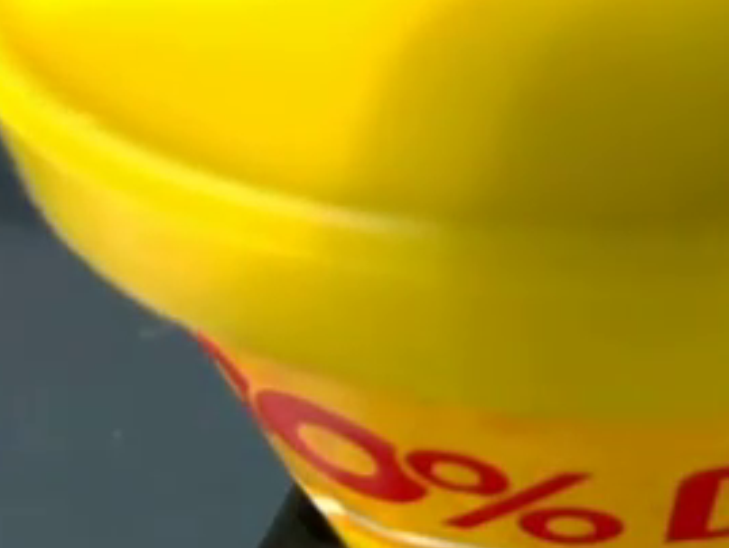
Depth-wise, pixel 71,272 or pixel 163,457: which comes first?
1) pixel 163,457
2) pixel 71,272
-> 1) pixel 163,457
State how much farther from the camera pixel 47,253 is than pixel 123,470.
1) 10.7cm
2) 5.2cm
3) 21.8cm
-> 2) 5.2cm
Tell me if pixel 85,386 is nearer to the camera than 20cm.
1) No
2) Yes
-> 1) No
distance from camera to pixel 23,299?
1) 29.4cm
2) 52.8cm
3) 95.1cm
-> 1) 29.4cm
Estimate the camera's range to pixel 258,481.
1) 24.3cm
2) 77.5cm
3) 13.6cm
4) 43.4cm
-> 1) 24.3cm
